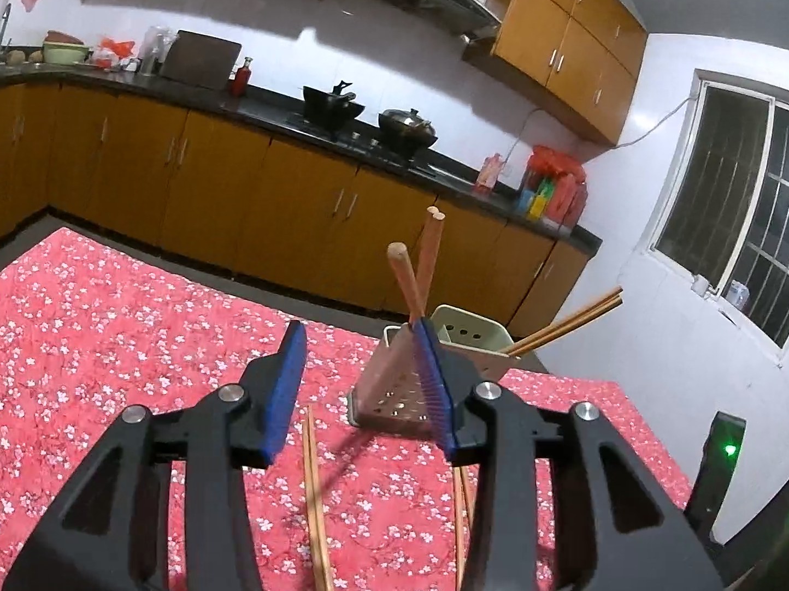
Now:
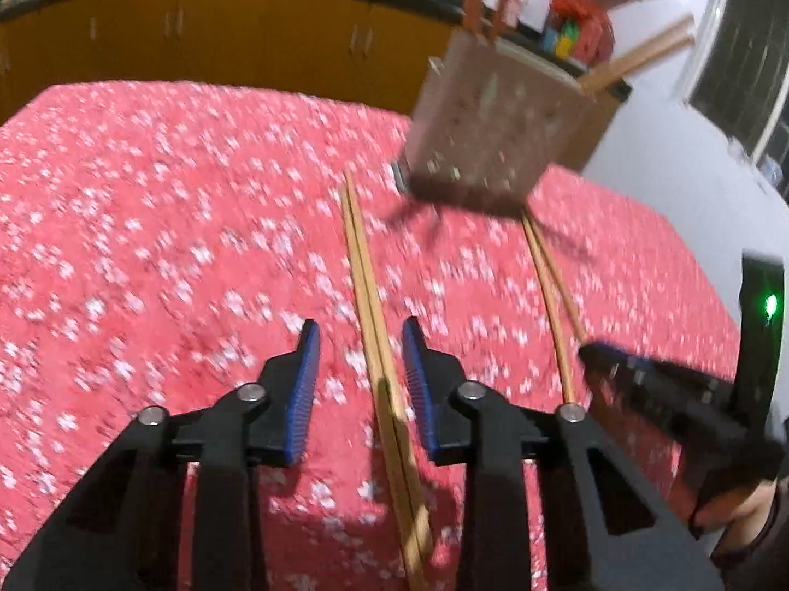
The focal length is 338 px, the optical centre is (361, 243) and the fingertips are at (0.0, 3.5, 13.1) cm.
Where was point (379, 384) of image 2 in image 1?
[318, 566]
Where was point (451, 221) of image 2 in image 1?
[387, 448]
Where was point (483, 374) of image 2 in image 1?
[392, 563]
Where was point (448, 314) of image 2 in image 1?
[372, 524]
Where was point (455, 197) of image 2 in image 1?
[395, 426]
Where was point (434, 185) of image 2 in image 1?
[378, 419]
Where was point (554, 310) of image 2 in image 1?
[459, 516]
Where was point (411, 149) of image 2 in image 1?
[362, 393]
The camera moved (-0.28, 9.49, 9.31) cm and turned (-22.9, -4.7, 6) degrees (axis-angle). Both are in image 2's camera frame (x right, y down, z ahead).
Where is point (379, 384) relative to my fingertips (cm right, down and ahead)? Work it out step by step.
Same point in image 1: (318, 566)
Lens distortion: too large to triangulate
Depth ≈ 15.8 cm
Right of the camera ≈ 0.9 cm
Down from the camera ≈ 7.1 cm
Offset = (right, down, depth) − fingertips = (0.9, 7.1, 15.8) − (0.0, 3.5, 13.1) = (0.9, 3.6, 2.7) cm
Would the fingertips close on that exact spot? no
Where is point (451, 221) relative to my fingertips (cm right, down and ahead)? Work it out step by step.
Same point in image 1: (387, 448)
Lens distortion: too large to triangulate
Depth ≈ 27.3 cm
Right of the camera = (x − centre x) × depth ÷ focal length = (451 − 361) × 27.3 ÷ 338 = 7.3 cm
Down from the camera = (y − centre y) × depth ÷ focal length = (221 − 243) × 27.3 ÷ 338 = -1.8 cm
Offset = (right, down, depth) − fingertips = (7.3, -1.8, 27.3) − (0.0, 3.5, 13.1) = (7.3, -5.3, 14.2) cm
Would the fingertips close on that exact spot? no
